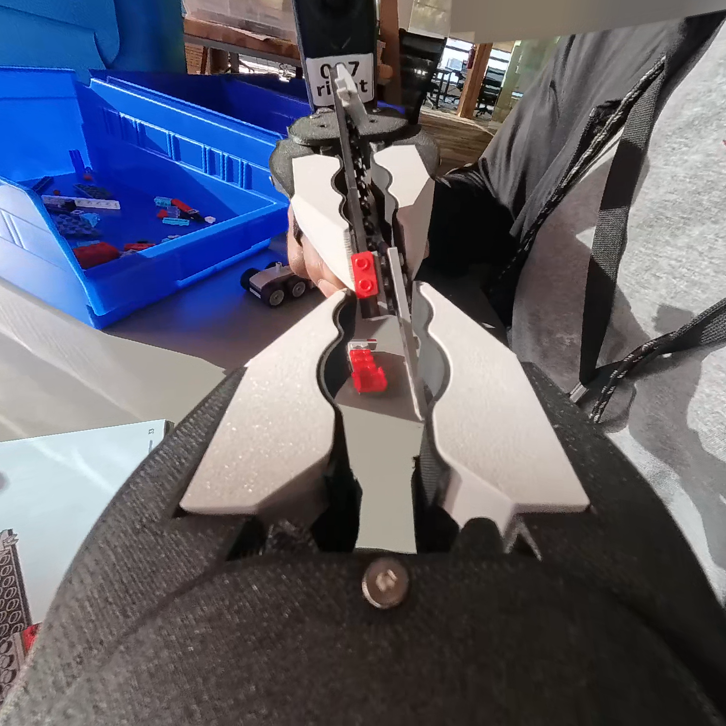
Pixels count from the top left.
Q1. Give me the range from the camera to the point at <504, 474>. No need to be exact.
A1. 7 centimetres

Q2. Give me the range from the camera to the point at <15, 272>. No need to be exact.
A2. 27 centimetres

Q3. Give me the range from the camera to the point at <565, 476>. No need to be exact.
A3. 7 centimetres

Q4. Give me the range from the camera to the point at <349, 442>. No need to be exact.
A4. 24 centimetres

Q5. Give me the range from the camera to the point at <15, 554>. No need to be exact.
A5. 17 centimetres

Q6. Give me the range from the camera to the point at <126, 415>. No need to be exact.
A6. 23 centimetres

